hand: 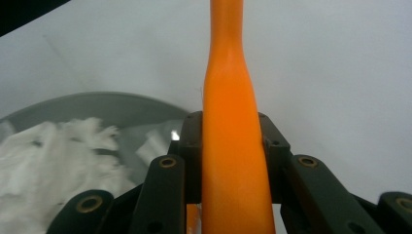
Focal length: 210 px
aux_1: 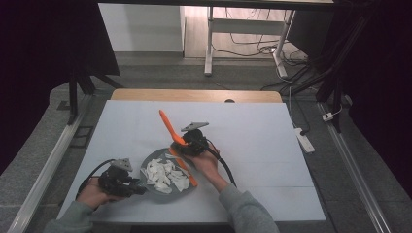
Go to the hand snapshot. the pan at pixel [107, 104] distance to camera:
0.178 m
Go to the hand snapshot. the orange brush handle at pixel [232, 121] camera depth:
0.083 m
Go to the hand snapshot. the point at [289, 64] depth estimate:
0.179 m
